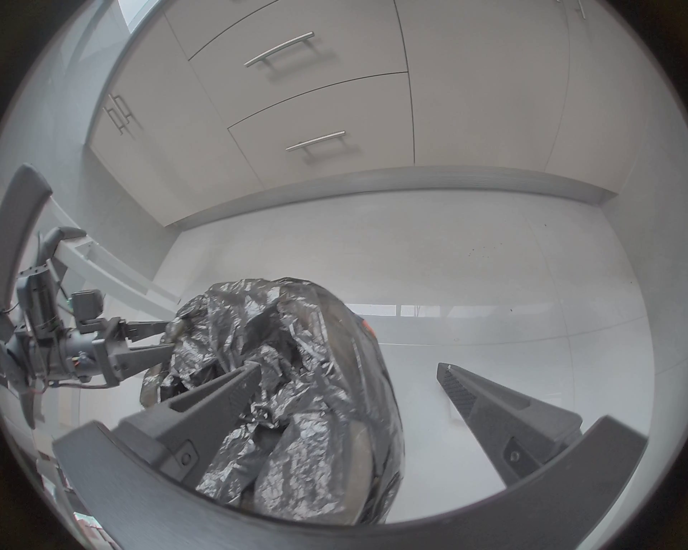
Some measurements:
Prompt: Along the viewing direction, how far away is the spot at pixel 295,148 (m)? Round it.
Response: ~0.40 m

Prompt: Find the real distance, not the image one, between the spot at pixel 390,316 and the spot at pixel 484,177. I need it in m. Round it.
Response: ~0.49 m

Prompt: Which is at less depth: the spot at pixel 491,326 or the spot at pixel 182,199?
Response: The spot at pixel 491,326

Prompt: Estimate, in the real 3D scene, the distance from the spot at pixel 182,314 to the spot at pixel 295,148. I need it in m. Round it.
Response: ~0.44 m

Prompt: Measure the straight-line distance from the spot at pixel 491,326 to the spot at pixel 493,164. I need it in m. Round it.
Response: ~0.39 m

Prompt: Pick the farther one: the spot at pixel 484,177 or the spot at pixel 493,164.
Response: The spot at pixel 484,177

Prompt: which one closer to camera, the spot at pixel 182,314 or the spot at pixel 390,316?
Response: The spot at pixel 182,314

